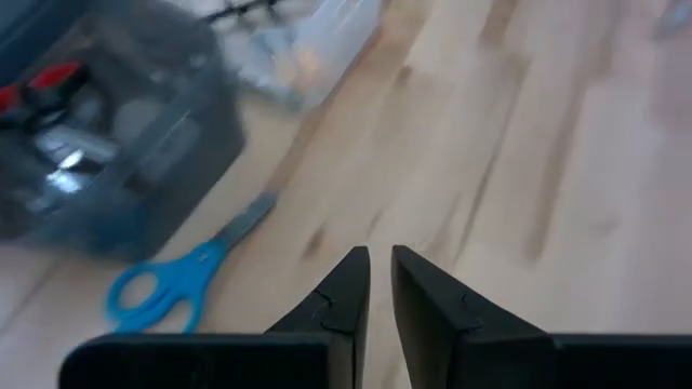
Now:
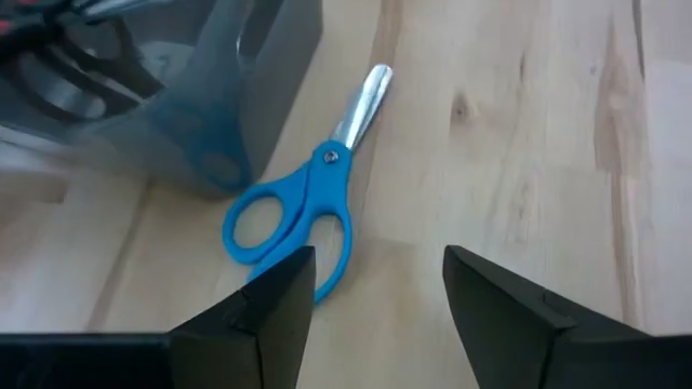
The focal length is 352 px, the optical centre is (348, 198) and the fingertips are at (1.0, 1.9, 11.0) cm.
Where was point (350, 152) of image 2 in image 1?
[217, 258]
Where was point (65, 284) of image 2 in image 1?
out of view
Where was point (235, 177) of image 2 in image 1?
[125, 257]
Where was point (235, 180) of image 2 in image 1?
[129, 258]
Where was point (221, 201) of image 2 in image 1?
[117, 268]
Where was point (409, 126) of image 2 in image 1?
[271, 247]
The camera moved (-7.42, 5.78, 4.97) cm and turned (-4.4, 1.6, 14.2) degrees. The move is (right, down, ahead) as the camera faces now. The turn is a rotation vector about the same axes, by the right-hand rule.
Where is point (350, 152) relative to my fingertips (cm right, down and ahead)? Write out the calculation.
In image 1: (217, 258)
Lens distortion: small
With the camera's turn undone = (217, 258) rotated by (4.4, -1.6, -14.2) degrees = (223, 262)
Disparity in x = 223 - 350 = -127 px
Pixels from centre = 223 - 348 = -125 px
Depth = (focal length * move right - pixels from centre * move ahead) / disparity = (352 * (-7.42) - (-125) * 4.97) / (-127) = (-2611.84 - (-621.25)) / (-127) = -1990.59 / (-127) = 15.7 cm
Right of the camera = (x - centre x) * depth / focal length = (350 - 348) * 15.7 / 352 = 0.1 cm
Down from the camera = (y - centre y) * depth / focal length = (152 - 198) * 15.7 / 352 = -2.1 cm
From the fingertips = (right, down, depth) - fingertips = (0.1, -2.1, 15.7) - (1.0, 1.9, 11.0) = (-0.9, -4.0, 4.7) cm
Between the fingers? no
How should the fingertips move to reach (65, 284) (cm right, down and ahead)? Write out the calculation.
In image 1: out of view, so can't triangulate
Estimated depth ~ 15.5 cm
Right of the camera ~ -12.7 cm
Down from the camera ~ 3.9 cm
From the fingertips = (right, down, depth) - fingertips = (-12.7, 3.9, 15.5) - (1.0, 1.9, 11.0) = (-13.7, 2.0, 4.5) cm
Between the fingers? no
